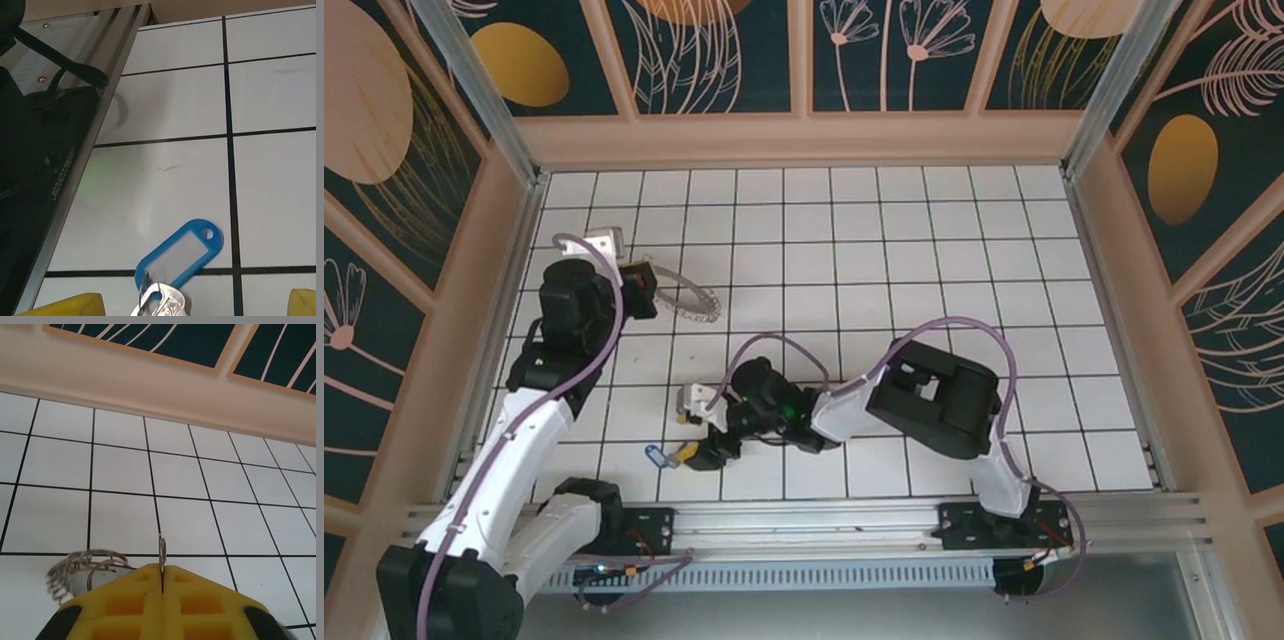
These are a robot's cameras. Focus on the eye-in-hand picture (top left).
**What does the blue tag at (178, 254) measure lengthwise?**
about 42 millimetres

